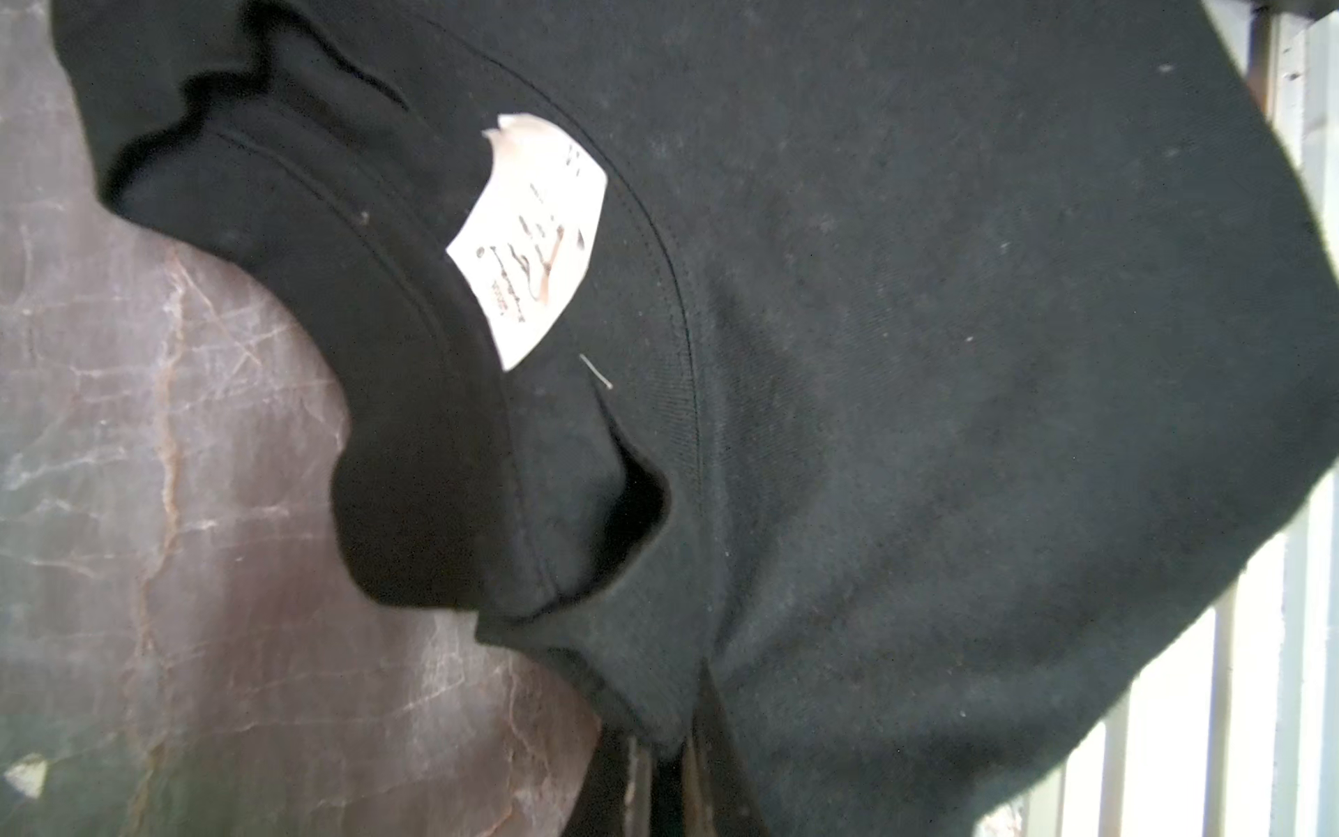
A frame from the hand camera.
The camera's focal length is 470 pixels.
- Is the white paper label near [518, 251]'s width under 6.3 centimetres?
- yes
